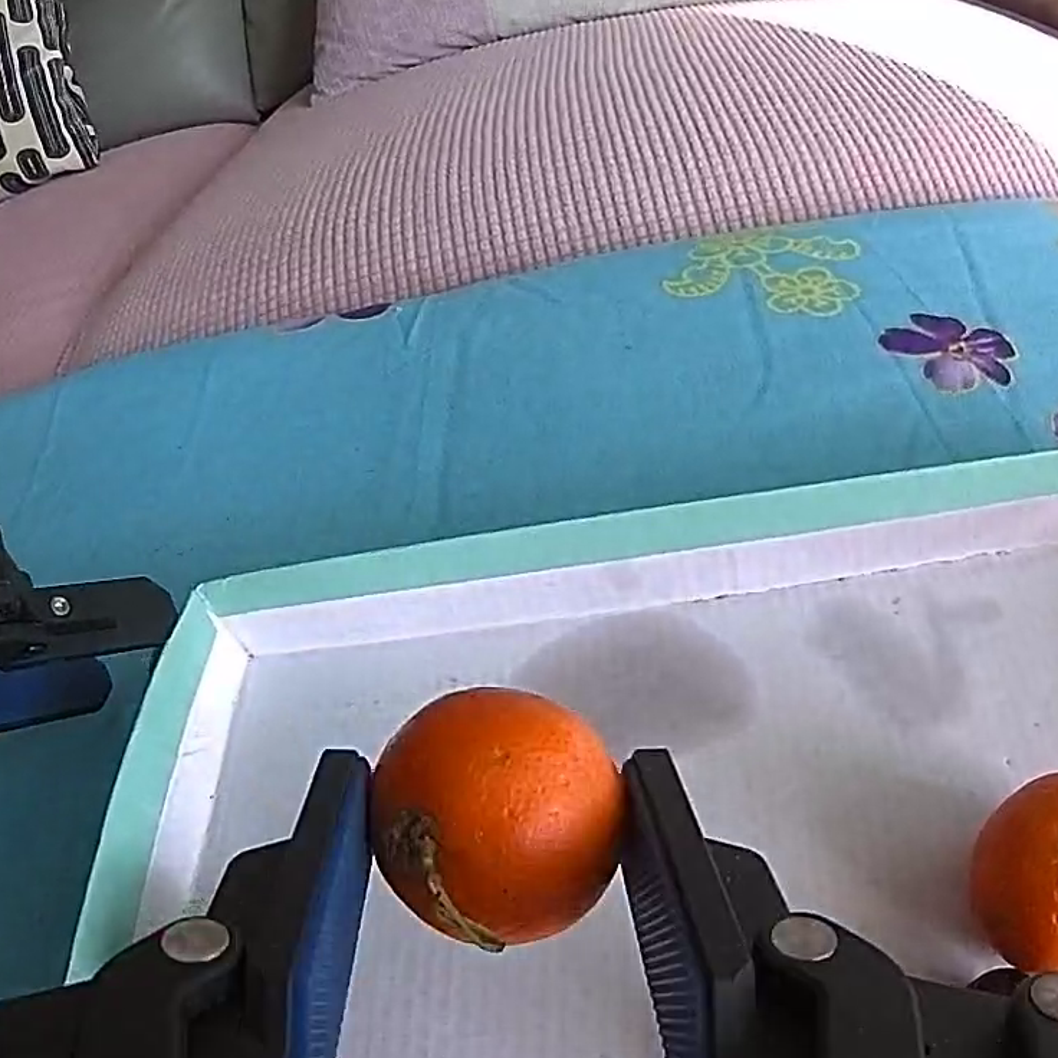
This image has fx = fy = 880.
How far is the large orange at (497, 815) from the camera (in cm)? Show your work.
True size ≈ 3.3 cm
Endpoints: (497, 689), (497, 948)
Size in the image = 948 − 689 = 259 px
Distance from the camera = focal length × true size ÷ size in the image = 880 × 3.3 ÷ 259 = 11.2 cm
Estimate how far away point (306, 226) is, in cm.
46.5
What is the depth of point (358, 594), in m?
0.228
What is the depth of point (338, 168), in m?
0.508
